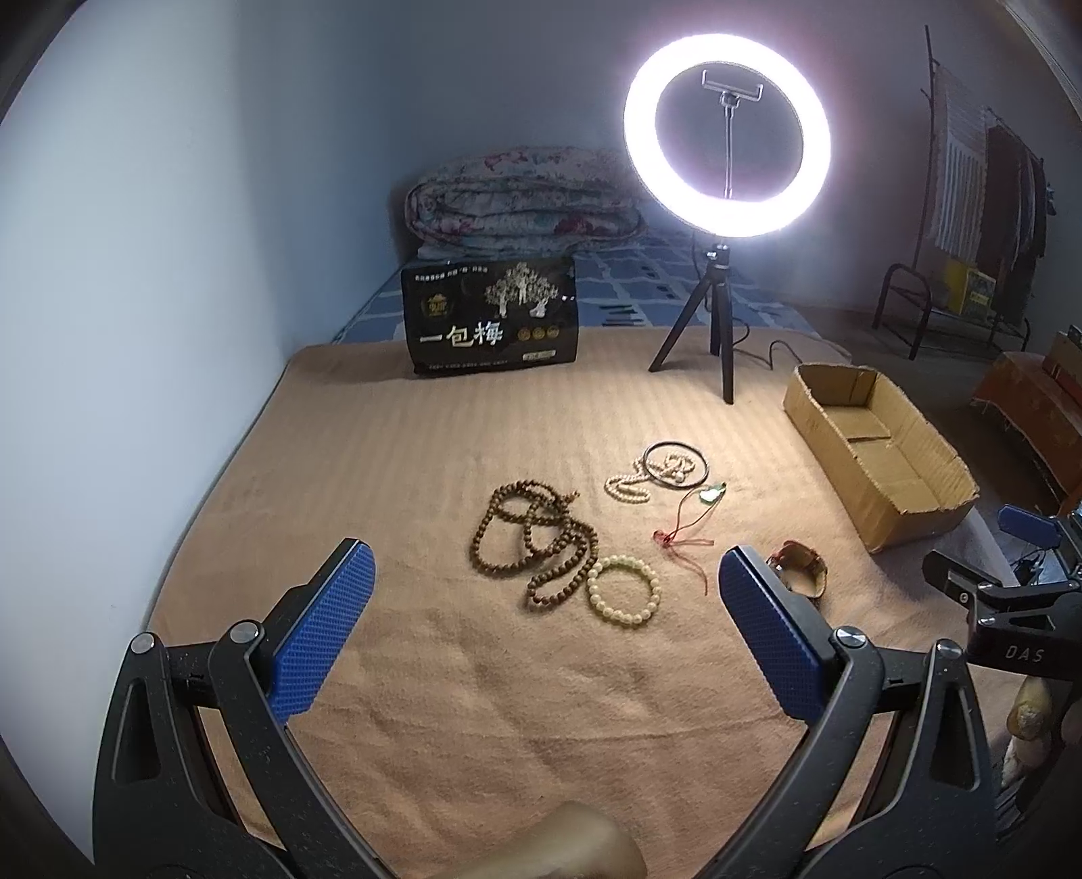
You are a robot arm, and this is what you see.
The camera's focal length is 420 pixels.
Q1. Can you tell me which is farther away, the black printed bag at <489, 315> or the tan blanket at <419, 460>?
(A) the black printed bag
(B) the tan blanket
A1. A

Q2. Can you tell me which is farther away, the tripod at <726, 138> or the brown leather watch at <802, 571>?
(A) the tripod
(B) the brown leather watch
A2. A

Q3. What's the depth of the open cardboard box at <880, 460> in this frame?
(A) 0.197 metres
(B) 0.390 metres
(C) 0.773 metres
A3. B

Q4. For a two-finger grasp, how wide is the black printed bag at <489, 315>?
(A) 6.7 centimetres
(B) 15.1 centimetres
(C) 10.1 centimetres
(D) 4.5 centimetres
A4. B

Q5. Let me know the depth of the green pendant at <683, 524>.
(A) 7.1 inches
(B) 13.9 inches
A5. B

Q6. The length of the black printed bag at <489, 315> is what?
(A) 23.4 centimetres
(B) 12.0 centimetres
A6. A

